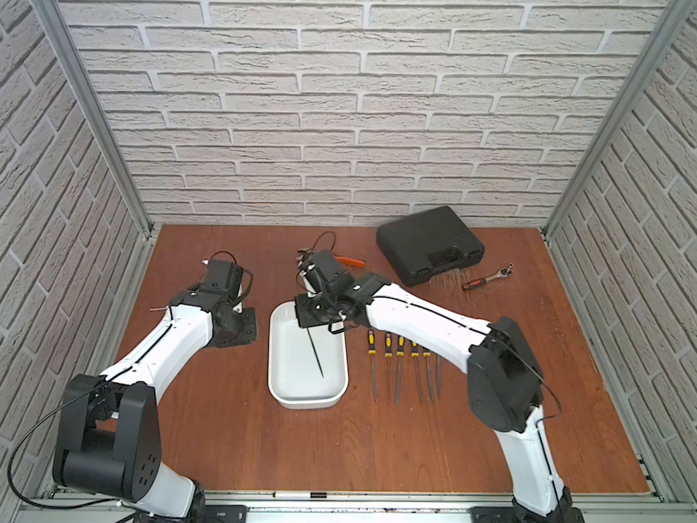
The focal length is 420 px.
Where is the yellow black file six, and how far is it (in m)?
(388, 347), 0.983 m
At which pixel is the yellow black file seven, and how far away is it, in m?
(371, 337), 0.993 m
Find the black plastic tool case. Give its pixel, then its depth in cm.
(420, 246), 112.7 cm
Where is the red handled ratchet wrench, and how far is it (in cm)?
(476, 283), 109.8 cm
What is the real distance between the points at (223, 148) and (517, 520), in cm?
100.5
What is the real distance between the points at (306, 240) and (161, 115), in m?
0.484
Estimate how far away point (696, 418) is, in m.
0.777
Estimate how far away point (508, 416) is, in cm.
53.0
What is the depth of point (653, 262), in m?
0.878
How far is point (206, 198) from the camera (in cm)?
119.5
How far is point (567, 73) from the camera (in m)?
0.922
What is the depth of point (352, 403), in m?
0.905
